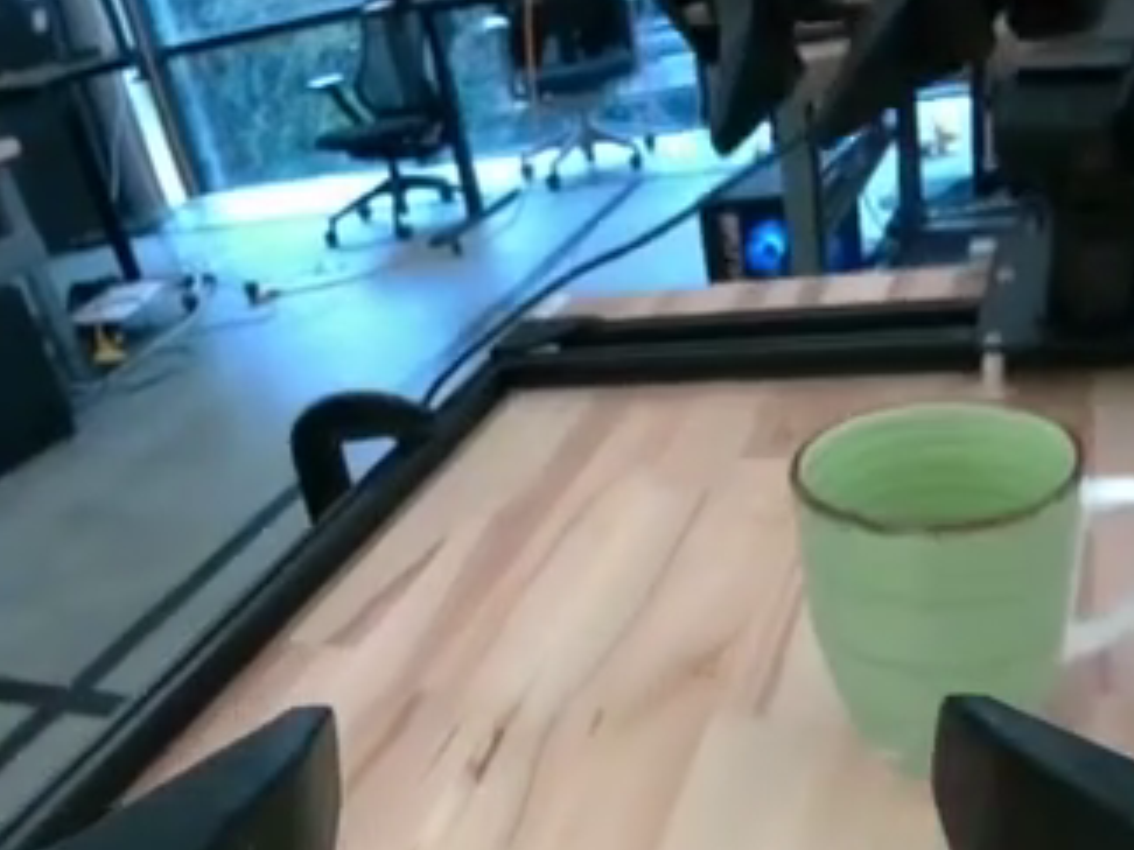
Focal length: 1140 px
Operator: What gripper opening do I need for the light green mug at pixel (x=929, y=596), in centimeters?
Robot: Approximately 9.4 cm.
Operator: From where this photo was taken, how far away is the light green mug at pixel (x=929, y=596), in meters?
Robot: Approximately 0.329 m.
